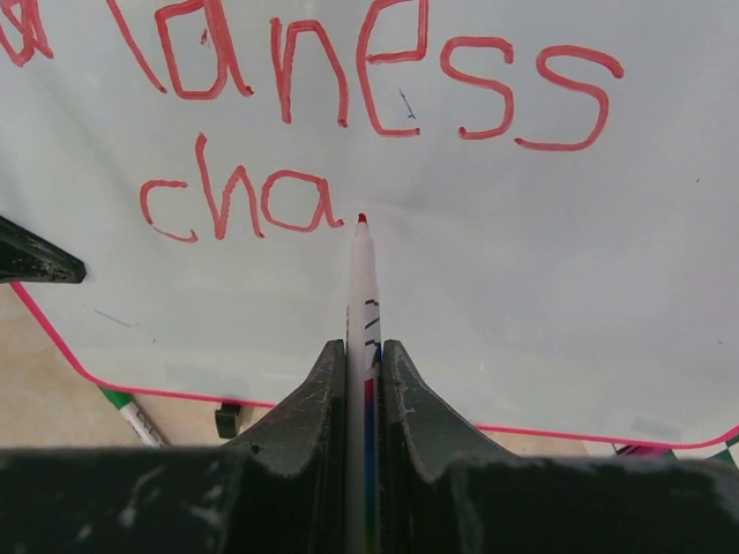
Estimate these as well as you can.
I'd like the distance from the camera to pixel 248,94.
A: 7 cm
B: 11 cm
C: 16 cm
D: 24 cm
-> C: 16 cm
I'd like the distance from the camera to pixel 278,67.
A: 15 cm
B: 28 cm
-> A: 15 cm
I'd like the distance from the camera to pixel 487,269.
A: 61 cm
B: 36 cm
C: 21 cm
-> C: 21 cm
